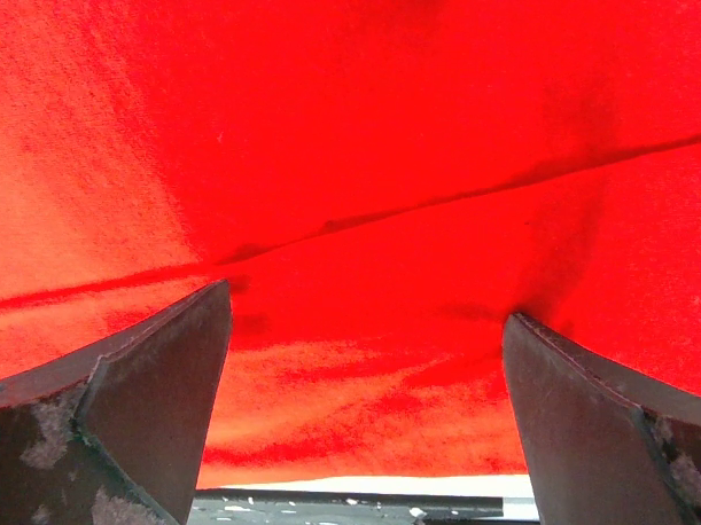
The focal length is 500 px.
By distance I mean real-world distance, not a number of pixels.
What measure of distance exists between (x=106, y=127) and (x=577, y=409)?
135mm

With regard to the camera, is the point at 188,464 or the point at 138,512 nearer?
the point at 138,512

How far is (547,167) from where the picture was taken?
12.0 centimetres

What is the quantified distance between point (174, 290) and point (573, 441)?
124mm

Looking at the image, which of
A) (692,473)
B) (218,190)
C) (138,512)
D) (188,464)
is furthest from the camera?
(218,190)

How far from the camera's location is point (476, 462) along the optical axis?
0.183 metres

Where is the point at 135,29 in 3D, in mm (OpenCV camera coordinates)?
(-51, -56, 120)

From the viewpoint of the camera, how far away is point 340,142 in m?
0.126

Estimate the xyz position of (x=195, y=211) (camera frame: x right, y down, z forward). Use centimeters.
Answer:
(-4.5, -1.5, 14.6)

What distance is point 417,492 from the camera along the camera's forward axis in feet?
0.713

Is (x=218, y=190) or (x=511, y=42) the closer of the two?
(x=511, y=42)

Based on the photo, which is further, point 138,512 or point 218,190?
point 218,190

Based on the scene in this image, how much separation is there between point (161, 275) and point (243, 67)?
0.247 ft

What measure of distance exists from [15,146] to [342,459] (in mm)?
157

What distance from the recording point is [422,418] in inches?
6.92

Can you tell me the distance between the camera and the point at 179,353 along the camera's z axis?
4.52 inches

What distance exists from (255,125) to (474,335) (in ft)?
0.290

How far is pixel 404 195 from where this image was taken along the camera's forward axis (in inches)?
5.17

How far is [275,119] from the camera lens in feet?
0.414

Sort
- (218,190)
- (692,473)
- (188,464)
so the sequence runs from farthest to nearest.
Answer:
(218,190), (188,464), (692,473)

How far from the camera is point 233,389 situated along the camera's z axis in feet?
0.602

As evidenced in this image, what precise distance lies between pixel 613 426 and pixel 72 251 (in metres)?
0.162

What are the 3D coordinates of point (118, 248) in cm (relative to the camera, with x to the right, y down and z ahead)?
(-7.4, -0.5, 16.1)
